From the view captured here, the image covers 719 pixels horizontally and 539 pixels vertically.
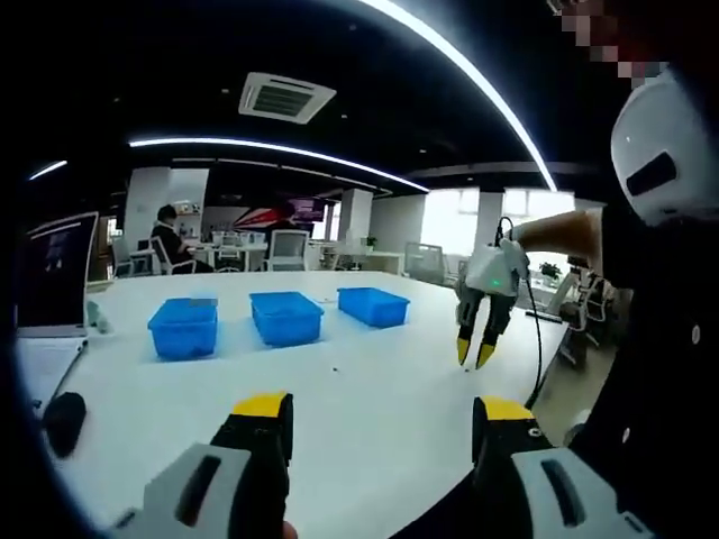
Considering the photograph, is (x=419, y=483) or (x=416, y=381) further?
(x=416, y=381)

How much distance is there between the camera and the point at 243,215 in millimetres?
4469

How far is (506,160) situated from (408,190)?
2.421m

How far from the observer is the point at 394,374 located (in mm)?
334

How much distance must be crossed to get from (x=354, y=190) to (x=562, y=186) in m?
4.453

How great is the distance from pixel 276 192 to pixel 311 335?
17.562 ft

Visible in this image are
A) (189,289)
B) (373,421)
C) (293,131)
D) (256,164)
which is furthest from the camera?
(256,164)

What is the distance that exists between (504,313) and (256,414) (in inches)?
13.33

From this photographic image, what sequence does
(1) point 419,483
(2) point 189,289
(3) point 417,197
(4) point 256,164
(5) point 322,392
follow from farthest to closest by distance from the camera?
(3) point 417,197, (4) point 256,164, (2) point 189,289, (5) point 322,392, (1) point 419,483

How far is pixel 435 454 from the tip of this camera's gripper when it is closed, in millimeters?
135

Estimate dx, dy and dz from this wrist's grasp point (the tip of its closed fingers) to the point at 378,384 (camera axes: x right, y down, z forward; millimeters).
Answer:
(4, 76, 180)

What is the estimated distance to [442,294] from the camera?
3.264 feet

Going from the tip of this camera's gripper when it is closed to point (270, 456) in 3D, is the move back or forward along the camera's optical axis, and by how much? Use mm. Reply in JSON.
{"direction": "back", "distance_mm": 63}

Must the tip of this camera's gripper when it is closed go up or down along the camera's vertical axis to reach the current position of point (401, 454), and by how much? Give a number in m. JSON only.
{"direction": "down", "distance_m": 0.103}

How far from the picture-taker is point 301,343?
40.4 cm

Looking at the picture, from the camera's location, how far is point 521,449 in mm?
55

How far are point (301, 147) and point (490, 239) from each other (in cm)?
397.1

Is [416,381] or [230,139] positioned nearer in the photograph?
[416,381]

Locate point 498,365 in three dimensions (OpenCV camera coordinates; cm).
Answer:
(22.2, 13.6, 37.8)

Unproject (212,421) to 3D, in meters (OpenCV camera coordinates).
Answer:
(-0.169, 0.134, 0.173)

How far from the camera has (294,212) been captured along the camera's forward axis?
10.017 ft

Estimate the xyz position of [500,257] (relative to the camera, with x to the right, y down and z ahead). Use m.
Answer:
(0.154, -0.042, 0.266)

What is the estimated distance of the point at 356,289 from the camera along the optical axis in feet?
2.140

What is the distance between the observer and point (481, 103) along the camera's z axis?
5.804 feet

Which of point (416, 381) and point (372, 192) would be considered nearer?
point (416, 381)

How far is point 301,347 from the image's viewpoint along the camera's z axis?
1.243ft

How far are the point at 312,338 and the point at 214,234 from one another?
5.141 m
